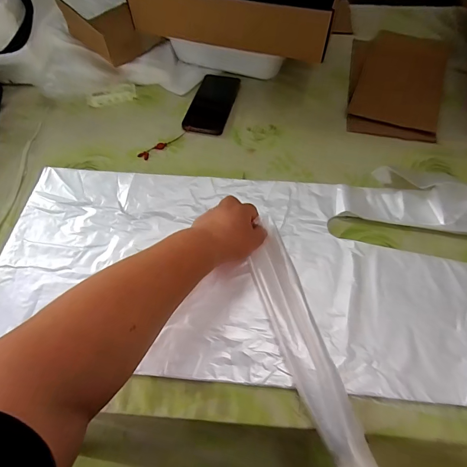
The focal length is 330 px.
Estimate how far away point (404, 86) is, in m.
0.623
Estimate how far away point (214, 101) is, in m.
0.627
